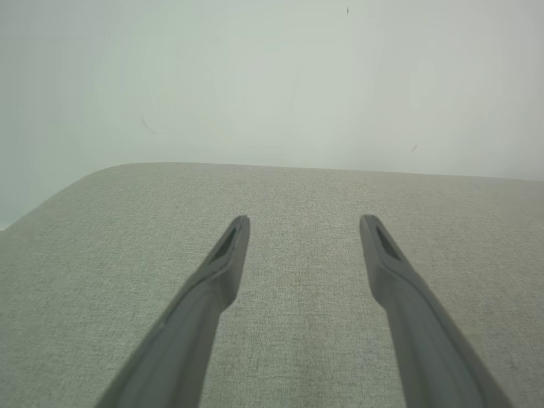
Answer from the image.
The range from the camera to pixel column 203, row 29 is 52.7cm.
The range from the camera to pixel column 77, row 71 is 57.3cm.
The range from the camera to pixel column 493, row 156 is 58.7cm.
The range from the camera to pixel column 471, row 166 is 60.4cm.
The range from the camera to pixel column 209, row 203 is 34.3cm.
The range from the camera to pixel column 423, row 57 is 51.2cm.
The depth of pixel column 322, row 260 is 25.1cm.
